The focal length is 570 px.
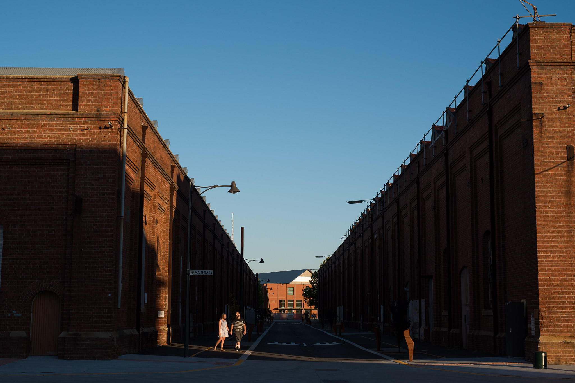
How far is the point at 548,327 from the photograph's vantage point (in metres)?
19.5

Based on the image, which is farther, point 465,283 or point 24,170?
point 465,283

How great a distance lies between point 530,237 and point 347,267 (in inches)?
2247

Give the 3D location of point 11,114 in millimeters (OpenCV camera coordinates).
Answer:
(-10721, -2984, 22234)

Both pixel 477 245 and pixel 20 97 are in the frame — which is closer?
pixel 20 97

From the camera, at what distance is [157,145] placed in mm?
31188

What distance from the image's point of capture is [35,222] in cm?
2197

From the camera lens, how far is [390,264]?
48.7 metres

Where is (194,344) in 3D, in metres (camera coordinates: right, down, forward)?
(-5.23, 8.59, 32.19)

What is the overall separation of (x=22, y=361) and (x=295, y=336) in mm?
26388

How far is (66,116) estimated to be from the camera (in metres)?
22.3

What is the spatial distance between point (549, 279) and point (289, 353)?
11387 millimetres

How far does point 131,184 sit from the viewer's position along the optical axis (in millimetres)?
25719

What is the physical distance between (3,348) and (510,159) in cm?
2069

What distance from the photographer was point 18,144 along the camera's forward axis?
22203mm

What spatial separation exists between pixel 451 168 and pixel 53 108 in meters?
20.0

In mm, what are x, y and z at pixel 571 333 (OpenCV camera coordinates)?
(9653, 4848, 19484)

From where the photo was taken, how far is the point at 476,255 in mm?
26938

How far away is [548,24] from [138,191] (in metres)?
18.6

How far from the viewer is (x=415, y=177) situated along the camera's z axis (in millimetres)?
38844

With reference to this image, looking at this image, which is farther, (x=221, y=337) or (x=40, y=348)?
(x=221, y=337)
